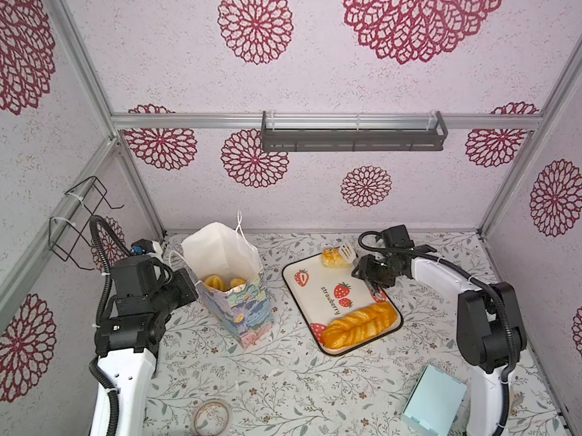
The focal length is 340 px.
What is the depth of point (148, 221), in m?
1.208
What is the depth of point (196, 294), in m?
0.669
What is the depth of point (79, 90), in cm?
85.3
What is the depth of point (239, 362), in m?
0.931
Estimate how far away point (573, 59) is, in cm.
82.6
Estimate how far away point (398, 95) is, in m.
0.914
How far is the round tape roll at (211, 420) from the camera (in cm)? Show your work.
Real size: about 8.7 cm
Edges: (193, 420), (229, 420)
Apparent size = 229 - 193 = 36 px
Depth = focal length * real size / apparent size = 340 * 8.7 / 36 = 82.2 cm
